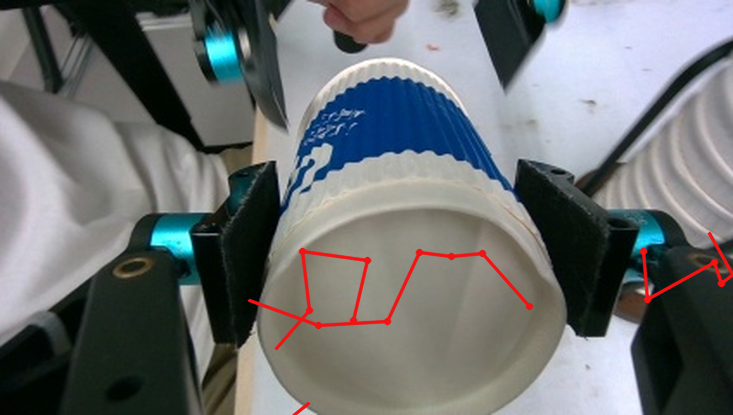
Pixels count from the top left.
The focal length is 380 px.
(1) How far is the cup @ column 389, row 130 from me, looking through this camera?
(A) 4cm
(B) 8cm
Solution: (B)
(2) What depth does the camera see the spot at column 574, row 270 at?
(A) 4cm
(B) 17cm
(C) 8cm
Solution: (C)
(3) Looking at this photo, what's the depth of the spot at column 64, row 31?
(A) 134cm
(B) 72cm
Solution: (A)
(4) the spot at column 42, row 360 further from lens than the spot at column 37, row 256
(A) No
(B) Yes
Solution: (A)
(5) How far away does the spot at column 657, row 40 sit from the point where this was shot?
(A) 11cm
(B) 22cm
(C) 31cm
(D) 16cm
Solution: (C)
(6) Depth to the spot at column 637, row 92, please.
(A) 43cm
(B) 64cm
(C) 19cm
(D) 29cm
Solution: (D)
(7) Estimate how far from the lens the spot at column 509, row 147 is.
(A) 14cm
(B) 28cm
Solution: (B)
